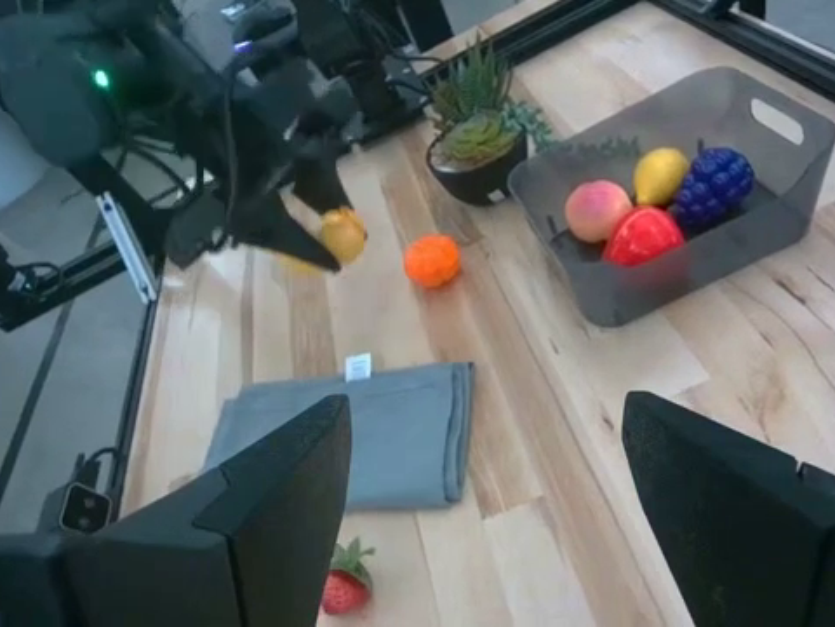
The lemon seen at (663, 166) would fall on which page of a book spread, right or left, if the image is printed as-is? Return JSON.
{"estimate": "right"}
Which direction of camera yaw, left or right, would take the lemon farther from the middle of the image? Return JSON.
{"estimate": "left"}
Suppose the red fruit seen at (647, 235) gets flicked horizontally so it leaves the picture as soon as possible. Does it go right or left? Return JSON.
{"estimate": "right"}
